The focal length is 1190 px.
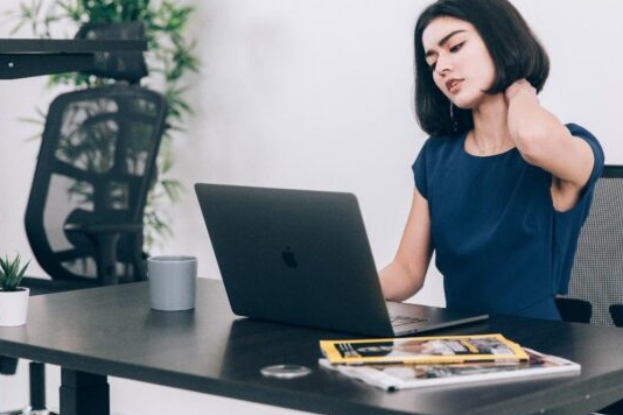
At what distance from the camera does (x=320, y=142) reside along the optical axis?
14.2 ft

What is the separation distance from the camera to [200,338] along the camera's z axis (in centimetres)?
174

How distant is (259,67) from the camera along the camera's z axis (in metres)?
4.51

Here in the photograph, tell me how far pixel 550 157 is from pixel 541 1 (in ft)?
5.76

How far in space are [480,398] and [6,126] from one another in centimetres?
462

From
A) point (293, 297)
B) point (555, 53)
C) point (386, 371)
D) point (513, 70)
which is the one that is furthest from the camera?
point (555, 53)

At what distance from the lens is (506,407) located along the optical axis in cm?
131

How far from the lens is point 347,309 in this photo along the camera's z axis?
173 centimetres

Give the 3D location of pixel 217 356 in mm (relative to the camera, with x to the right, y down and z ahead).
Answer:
(-126, 199, 1605)

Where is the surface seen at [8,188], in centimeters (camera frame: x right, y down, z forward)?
(-143, -9, 564)

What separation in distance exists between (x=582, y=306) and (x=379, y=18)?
2028 millimetres

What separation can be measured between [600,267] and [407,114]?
1828mm

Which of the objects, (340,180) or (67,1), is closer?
(340,180)

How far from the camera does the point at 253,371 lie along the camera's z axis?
150cm

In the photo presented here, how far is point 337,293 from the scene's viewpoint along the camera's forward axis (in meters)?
1.73

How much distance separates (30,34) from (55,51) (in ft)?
8.08

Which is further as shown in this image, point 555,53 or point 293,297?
point 555,53

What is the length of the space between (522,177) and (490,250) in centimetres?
15

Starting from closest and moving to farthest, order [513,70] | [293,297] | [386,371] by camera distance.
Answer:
[386,371] < [293,297] < [513,70]

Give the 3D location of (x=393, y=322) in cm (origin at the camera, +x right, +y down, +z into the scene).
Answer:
(13, 18, 183)

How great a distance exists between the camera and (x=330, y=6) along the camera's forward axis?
4.26m

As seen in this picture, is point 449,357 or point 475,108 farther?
point 475,108

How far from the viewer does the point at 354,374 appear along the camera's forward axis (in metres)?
1.46
